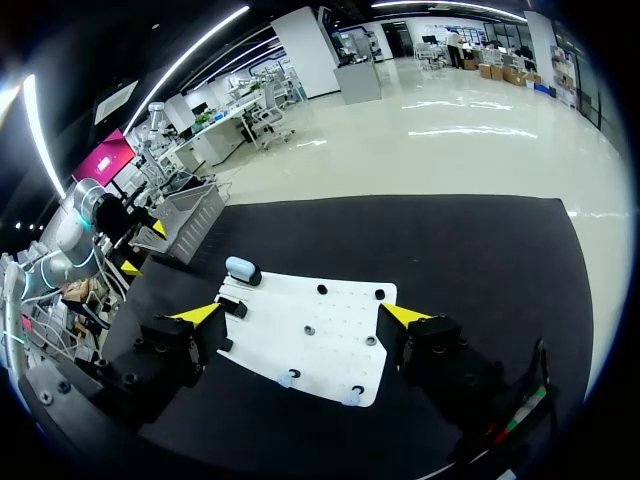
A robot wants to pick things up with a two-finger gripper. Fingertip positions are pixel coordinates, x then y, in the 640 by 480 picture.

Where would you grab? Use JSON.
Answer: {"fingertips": [[244, 256], [244, 296]]}

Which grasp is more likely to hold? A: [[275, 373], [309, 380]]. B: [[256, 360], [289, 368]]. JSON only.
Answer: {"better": "A", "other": "finger_hits_object"}

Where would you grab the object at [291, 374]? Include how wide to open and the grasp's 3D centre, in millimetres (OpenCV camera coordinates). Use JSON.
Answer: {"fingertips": [[277, 374], [306, 379]], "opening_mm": 39, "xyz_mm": [-20, 174, 213]}

